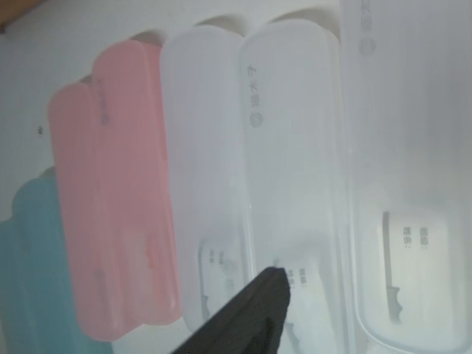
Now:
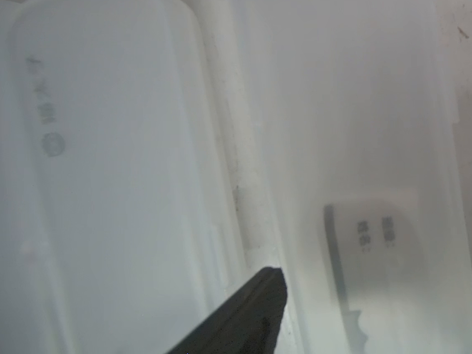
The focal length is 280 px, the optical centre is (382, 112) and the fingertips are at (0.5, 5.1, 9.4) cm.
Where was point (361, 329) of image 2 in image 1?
[398, 302]
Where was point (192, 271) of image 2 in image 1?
[326, 215]
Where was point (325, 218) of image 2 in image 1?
[383, 220]
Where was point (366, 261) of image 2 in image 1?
[406, 255]
